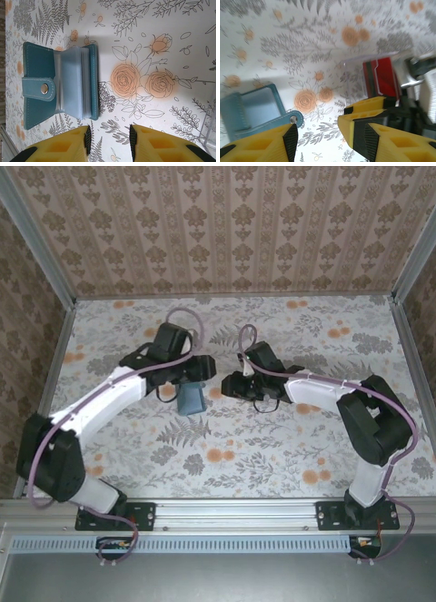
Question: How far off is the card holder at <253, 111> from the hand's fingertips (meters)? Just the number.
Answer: 0.154

